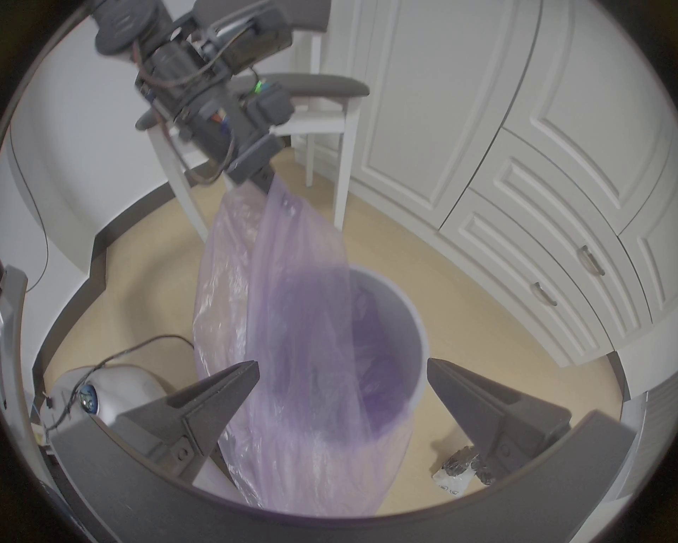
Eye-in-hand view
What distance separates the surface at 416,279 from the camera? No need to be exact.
Around 55 centimetres.
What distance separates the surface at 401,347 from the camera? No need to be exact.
Around 25 centimetres.
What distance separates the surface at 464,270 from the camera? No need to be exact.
Around 57 centimetres.
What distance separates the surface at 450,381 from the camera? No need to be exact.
Around 7 centimetres.
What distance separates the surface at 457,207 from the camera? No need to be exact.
Around 46 centimetres.
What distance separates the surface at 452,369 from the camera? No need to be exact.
Around 7 centimetres.
